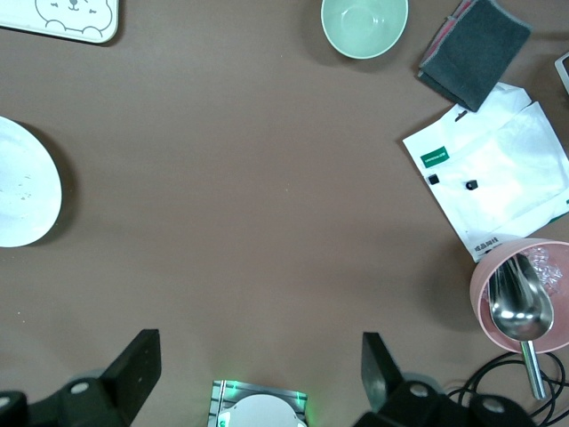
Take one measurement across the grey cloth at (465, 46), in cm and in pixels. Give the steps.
Real size ≈ 12.0 cm
Edges: (439, 28), (502, 72)
Size in the image = √((502 - 439)² + (72 - 28)²) = 77 px
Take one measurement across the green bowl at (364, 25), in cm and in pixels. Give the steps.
Real size ≈ 11.5 cm
Edges: (323, 29), (404, 29)
Size in the image = 404 - 323 = 81 px
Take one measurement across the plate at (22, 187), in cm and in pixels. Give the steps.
Real size ≈ 18.8 cm
Edges: (31, 132), (31, 243)
Size in the image = 243 - 132 = 111 px
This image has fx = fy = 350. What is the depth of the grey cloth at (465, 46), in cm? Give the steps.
Distance = focal length × real size / size in the image = 350 × 12.0 / 77 = 54.5 cm
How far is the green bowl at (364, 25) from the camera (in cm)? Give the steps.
Distance = focal length × real size / size in the image = 350 × 11.5 / 81 = 49.7 cm
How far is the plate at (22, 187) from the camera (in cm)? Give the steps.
Distance = focal length × real size / size in the image = 350 × 18.8 / 111 = 59.3 cm
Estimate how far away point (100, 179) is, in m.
0.594
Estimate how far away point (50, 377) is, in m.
0.706
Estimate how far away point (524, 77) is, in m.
0.539
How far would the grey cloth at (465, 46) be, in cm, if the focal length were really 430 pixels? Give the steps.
Distance = focal length × real size / size in the image = 430 × 12.0 / 77 = 67.0 cm
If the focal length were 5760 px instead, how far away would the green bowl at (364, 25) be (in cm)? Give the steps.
Distance = focal length × real size / size in the image = 5760 × 11.5 / 81 = 817.8 cm
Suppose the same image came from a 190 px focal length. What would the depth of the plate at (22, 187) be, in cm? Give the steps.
Distance = focal length × real size / size in the image = 190 × 18.8 / 111 = 32.2 cm
